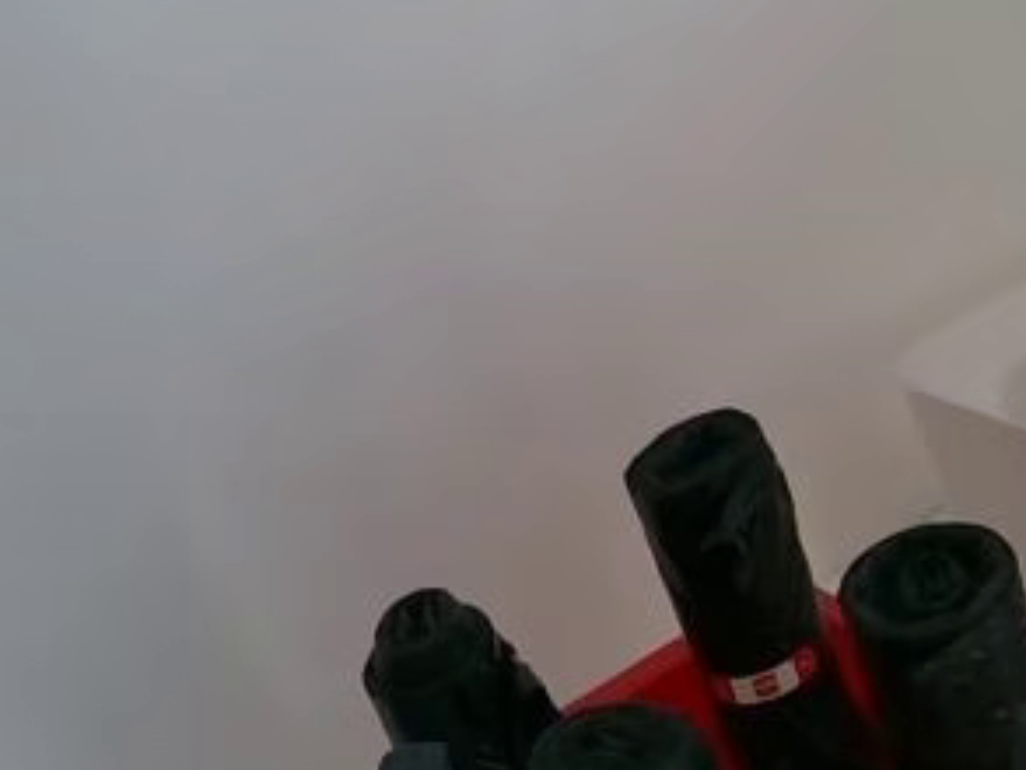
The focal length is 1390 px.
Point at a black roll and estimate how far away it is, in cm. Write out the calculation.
Pixel: (709, 484)
Edge pixels: (705, 671), (820, 628)
Span in the image = sqrt((820 - 705)**2 + (671 - 628)**2) = 123 px
Actual span ~ 3.7 cm
Depth = focal length * actual span / span in the image = 1390 * 3.7 / 123 = 41.8 cm
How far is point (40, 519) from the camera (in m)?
0.468
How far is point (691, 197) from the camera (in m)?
0.569
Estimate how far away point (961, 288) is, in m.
0.643
